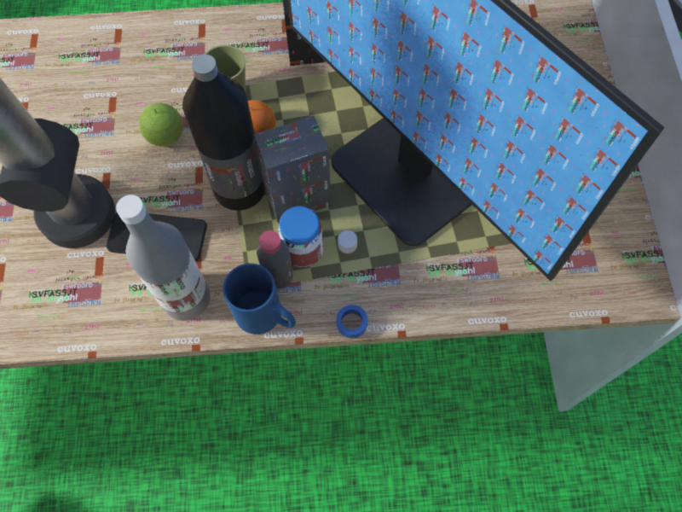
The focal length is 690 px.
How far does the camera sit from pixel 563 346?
158.9cm

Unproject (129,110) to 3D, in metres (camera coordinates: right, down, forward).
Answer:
(-0.374, -0.256, 1.210)

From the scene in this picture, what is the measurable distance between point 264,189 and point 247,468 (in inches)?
30.62

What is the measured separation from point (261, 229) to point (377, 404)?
720mm

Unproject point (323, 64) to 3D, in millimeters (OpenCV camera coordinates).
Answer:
(-32, -348, 1247)

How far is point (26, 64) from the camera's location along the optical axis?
1.25m

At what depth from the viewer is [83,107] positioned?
121.4 centimetres

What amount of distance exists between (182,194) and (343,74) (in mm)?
329

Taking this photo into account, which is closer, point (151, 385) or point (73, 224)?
point (73, 224)

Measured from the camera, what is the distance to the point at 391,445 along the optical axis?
162.7 centimetres

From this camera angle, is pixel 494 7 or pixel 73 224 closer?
pixel 494 7

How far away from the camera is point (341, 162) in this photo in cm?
114.9

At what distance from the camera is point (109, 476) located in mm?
1605

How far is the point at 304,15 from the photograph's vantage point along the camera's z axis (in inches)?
42.22

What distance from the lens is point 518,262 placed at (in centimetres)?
108.5

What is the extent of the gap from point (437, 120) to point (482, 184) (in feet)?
0.35

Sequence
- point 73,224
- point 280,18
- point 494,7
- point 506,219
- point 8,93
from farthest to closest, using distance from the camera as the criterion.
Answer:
point 280,18 > point 73,224 > point 506,219 > point 8,93 > point 494,7
